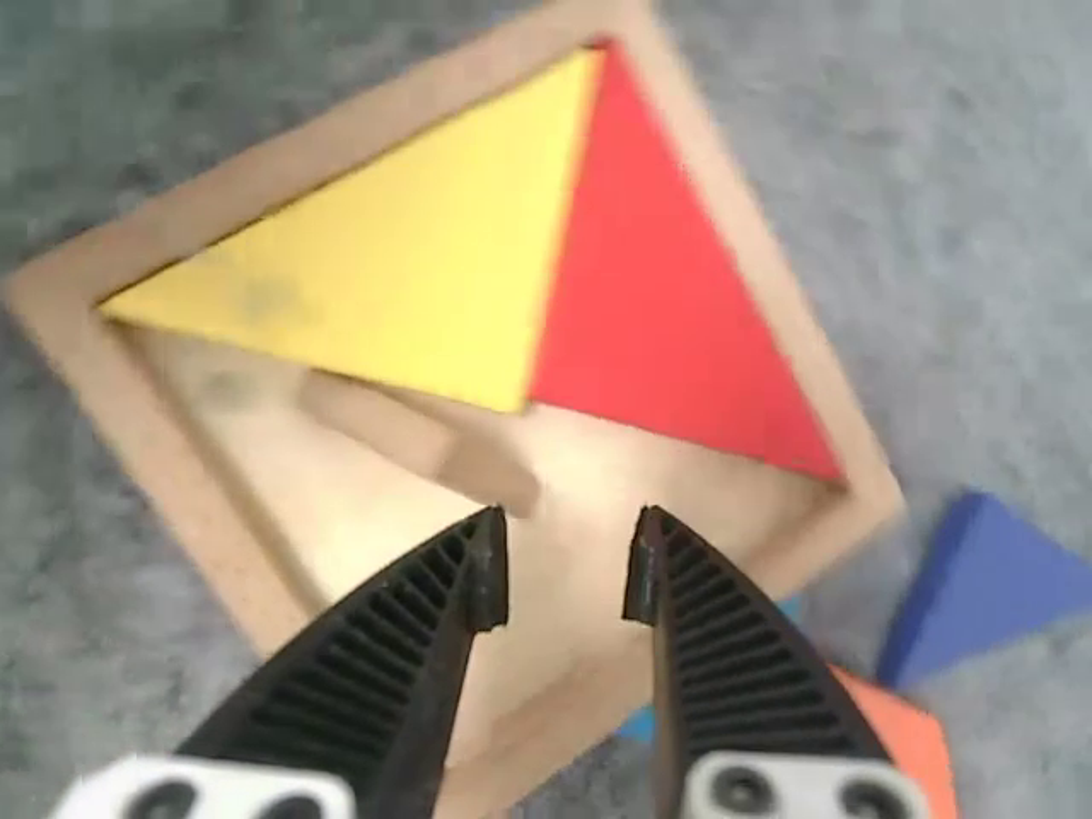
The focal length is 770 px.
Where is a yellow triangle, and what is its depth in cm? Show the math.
Position in the image: (394, 256)
Opposite edges: (347, 176), (464, 400)
Span in pixels = √((464 - 347)² + (400 - 176)²) = 253 px
Physical span ≈ 4.3 cm
Distance from the camera = focal length · physical span / span in pixels = 770 · 4.3 / 253 = 13.1 cm
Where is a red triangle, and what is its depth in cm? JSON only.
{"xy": [657, 326], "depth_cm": 14.8}
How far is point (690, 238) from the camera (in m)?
0.149
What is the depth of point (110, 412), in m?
0.123
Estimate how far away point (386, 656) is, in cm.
9.3
